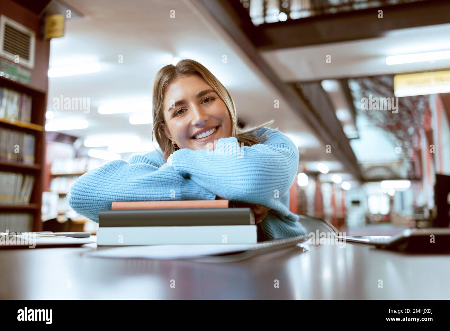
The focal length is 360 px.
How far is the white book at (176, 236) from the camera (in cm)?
61.7
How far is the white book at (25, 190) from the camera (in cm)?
332.4
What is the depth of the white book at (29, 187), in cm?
338.9
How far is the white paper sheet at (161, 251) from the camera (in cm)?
56.7
